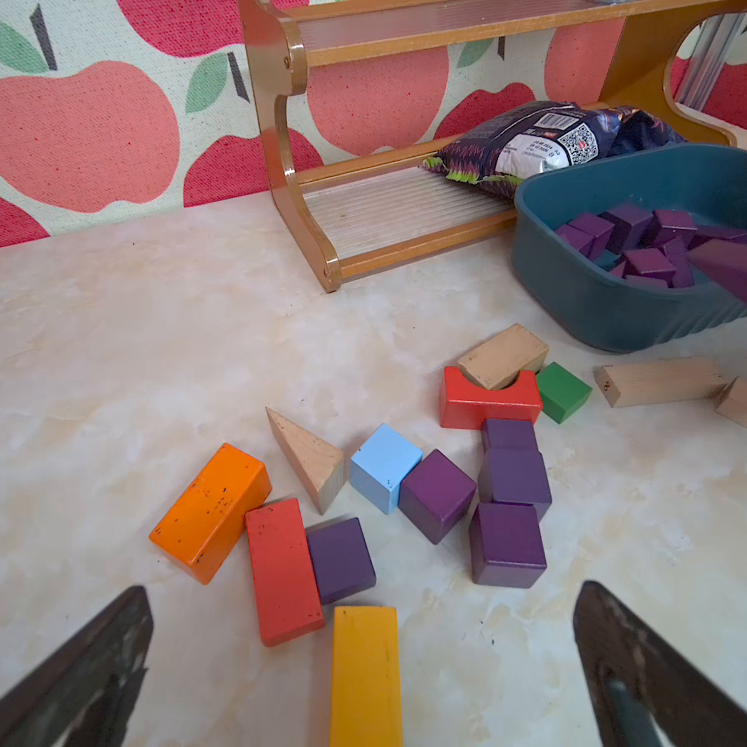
[request] The purple cube seen at (508, 553) closer than 30 cm to the fingertips? Write 1 for yes and 0 for no.
[reply] 1
[request] Should the arm shift up or down, in the image from its camera, to be aimed at the yellow block seen at (366, 675)?
[reply] down
[request] how much further forward from the gripper tips to the light blue block seen at (387, 455)
[reply] 12.5 cm
